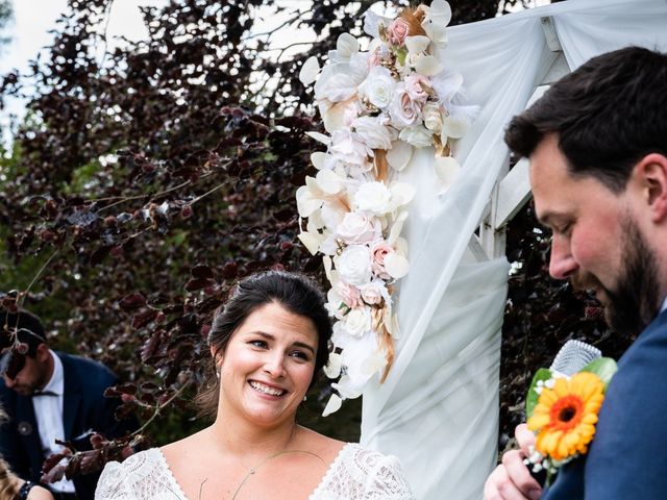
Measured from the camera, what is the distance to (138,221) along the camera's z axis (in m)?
3.71

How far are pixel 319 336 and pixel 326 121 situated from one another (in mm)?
806

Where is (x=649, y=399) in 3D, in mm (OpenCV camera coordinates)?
(435, 206, 1207)

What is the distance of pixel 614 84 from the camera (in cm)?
144

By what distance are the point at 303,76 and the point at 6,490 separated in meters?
1.81

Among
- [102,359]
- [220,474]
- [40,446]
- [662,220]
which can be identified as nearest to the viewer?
[662,220]

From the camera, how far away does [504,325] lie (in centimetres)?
375

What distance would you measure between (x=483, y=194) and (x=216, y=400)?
123 cm

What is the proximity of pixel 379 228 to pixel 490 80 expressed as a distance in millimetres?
644

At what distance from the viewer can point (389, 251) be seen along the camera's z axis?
119 inches

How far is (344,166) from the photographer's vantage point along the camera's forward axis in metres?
3.20

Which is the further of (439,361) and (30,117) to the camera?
(30,117)

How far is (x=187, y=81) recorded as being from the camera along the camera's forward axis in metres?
4.66

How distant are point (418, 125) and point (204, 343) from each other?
113 cm

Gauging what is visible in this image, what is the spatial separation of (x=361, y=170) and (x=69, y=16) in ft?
7.96

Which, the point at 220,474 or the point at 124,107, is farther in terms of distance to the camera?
the point at 124,107

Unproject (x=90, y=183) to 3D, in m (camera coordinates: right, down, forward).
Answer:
(-1.84, -0.50, 6.64)

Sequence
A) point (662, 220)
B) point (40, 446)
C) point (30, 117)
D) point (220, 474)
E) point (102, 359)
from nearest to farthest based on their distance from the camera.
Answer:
point (662, 220)
point (220, 474)
point (40, 446)
point (102, 359)
point (30, 117)

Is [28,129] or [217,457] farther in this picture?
[28,129]

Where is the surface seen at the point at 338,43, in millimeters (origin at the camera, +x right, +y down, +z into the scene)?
(17, -761, 3229)

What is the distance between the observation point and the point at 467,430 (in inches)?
123

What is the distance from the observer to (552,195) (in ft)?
4.92

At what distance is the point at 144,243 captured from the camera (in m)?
5.95
